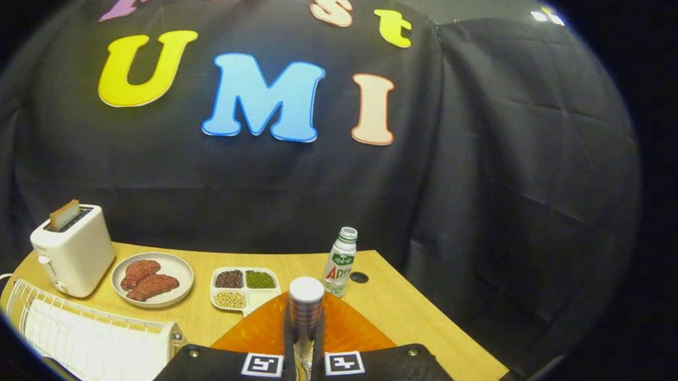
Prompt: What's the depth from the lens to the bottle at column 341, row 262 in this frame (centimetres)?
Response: 43.5

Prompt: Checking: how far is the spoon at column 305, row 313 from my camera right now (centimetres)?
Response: 9.0

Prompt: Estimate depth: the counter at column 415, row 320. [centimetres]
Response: 41.1

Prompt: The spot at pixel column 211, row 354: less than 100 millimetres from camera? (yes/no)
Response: yes

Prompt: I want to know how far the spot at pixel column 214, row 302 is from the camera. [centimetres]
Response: 36.1

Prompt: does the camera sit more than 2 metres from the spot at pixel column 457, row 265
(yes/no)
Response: no

